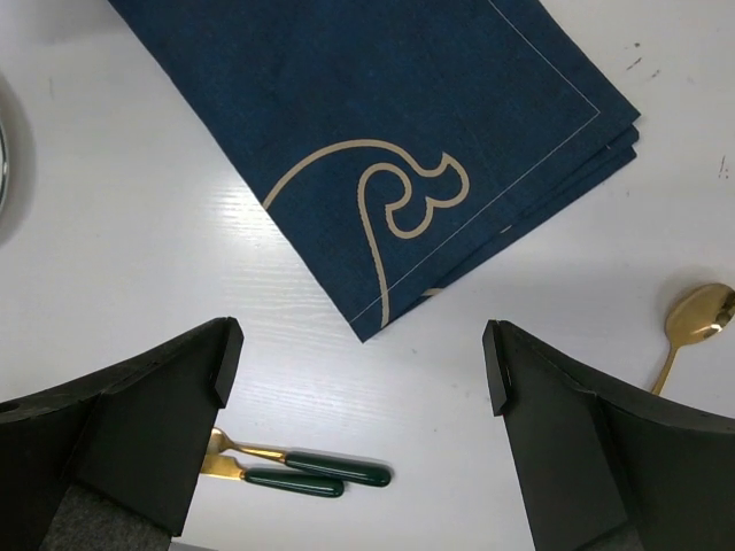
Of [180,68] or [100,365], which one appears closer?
[180,68]

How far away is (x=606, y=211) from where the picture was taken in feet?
0.97

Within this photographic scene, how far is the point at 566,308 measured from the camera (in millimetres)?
306

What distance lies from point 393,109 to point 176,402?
0.25 metres

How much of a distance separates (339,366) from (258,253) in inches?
4.14

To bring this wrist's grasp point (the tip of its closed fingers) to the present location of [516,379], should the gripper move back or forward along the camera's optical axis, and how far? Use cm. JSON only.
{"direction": "back", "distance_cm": 2.4}

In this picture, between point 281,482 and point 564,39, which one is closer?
point 564,39

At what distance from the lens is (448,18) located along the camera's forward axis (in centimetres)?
29.7

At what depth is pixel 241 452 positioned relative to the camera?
1.197ft

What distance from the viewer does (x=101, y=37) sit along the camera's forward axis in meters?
0.35

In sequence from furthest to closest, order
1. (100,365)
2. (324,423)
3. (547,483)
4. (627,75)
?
1. (100,365)
2. (324,423)
3. (627,75)
4. (547,483)

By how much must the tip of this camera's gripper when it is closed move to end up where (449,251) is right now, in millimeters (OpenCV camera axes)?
(56, -33, 164)

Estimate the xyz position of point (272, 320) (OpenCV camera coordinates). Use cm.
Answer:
(-8.1, 3.7, 34.6)

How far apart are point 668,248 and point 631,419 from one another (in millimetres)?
269

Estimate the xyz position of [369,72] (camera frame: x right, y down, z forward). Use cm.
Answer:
(-0.6, -13.8, 31.0)

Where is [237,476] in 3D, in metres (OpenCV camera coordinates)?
(-0.114, 0.166, 0.364)

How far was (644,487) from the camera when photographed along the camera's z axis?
6.4 centimetres

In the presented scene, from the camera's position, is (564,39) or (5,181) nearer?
(564,39)

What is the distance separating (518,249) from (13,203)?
0.41 m

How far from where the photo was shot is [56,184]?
1.205 feet

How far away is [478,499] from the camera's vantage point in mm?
334

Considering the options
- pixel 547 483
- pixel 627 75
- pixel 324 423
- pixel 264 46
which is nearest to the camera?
pixel 547 483

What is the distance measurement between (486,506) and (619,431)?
1.002 ft

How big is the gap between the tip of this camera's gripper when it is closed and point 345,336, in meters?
0.19

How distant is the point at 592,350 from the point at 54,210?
0.43 metres

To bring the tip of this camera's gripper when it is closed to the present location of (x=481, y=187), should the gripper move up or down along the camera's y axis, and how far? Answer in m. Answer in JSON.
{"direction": "up", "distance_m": 0.076}

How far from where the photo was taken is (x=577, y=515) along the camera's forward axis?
0.09m
